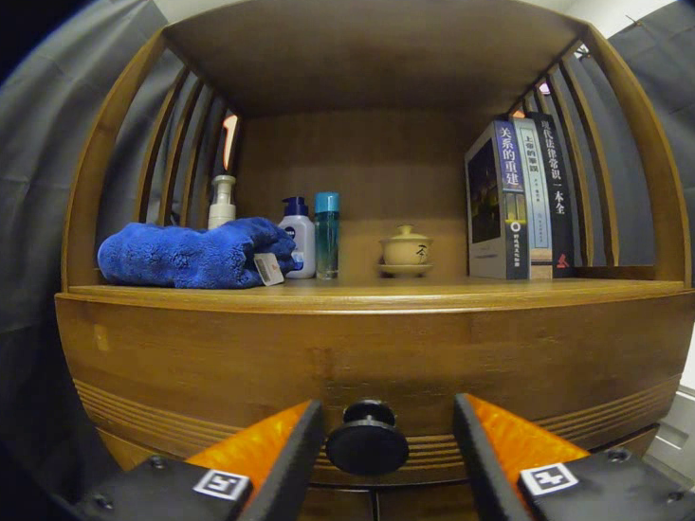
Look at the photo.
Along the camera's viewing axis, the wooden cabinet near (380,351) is 17.0 cm out.
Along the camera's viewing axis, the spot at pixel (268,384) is 17.5 cm out.
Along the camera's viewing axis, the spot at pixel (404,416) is 16.3 cm out.
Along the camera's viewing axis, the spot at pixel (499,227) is 37.1 cm out.
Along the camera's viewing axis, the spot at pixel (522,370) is 15.8 cm out.
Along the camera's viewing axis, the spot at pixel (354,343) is 17.3 cm out.
